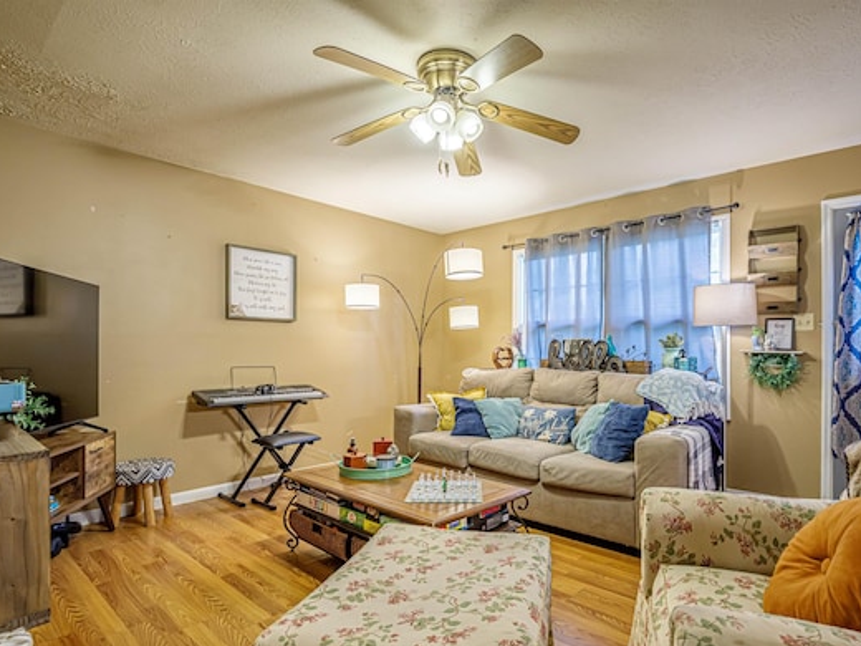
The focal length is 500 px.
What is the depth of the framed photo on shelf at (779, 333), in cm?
334.4
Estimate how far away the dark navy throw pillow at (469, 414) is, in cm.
371.0
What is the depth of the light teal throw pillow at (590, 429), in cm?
325.4
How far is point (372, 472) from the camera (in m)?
2.547
